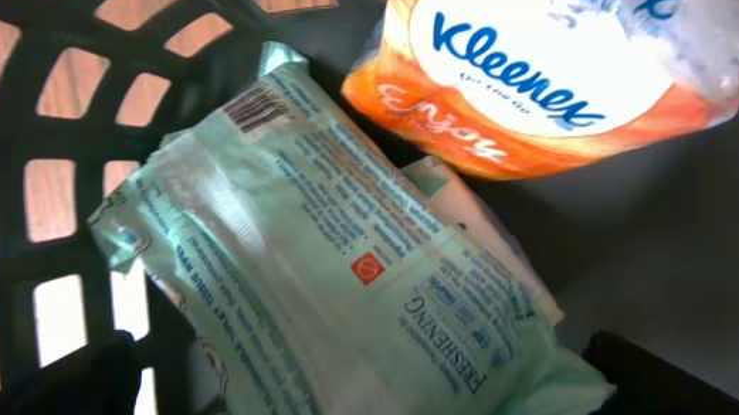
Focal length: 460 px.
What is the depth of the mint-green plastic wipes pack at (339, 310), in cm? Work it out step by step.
True span ≈ 5.7 cm
Edge pixels: (229, 405), (445, 220)
Span in the image = sqrt((445 - 229)^2 + (405 - 220)^2) = 284 px
Distance = focal length * true span / span in the image = 460 * 5.7 / 284 = 9.2 cm
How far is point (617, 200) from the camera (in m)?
0.13
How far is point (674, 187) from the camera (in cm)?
13.1
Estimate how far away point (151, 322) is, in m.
0.14
